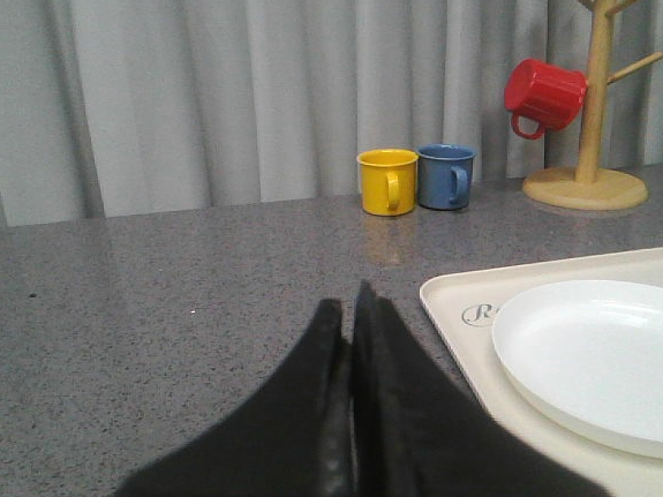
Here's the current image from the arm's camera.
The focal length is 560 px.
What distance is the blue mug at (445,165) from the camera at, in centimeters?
68.0 centimeters.
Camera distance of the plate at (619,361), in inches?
15.5 inches.
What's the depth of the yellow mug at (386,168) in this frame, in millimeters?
666 millimeters.
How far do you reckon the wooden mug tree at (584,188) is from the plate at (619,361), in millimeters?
376 millimeters.
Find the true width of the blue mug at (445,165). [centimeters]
6.7 centimeters.
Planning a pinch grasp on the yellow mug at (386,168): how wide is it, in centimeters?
6.7 centimeters.
